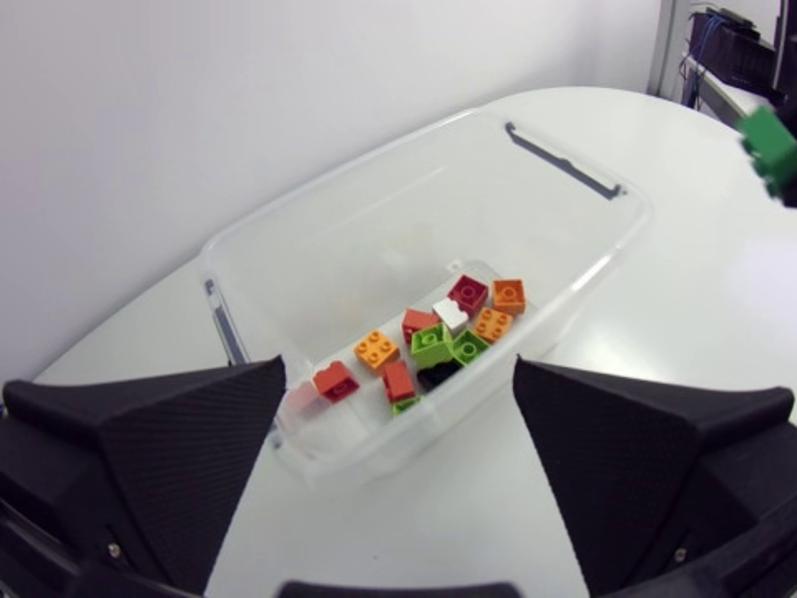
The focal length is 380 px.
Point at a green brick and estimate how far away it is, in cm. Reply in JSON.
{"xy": [430, 341], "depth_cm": 33.2}
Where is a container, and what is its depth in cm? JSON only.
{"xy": [474, 200], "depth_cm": 37.0}
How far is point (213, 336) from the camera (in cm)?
41.0
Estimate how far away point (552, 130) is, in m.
0.604
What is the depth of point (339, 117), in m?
0.543
